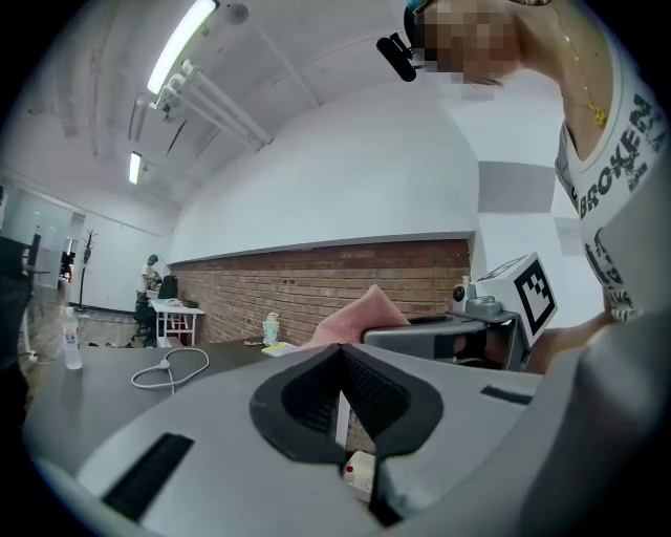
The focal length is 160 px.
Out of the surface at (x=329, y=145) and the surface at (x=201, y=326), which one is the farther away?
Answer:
the surface at (x=201, y=326)
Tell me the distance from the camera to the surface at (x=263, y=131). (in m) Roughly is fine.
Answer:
1.4 m
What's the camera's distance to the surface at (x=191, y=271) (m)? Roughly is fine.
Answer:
2.2 m
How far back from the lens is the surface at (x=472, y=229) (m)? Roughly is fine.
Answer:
0.6 m
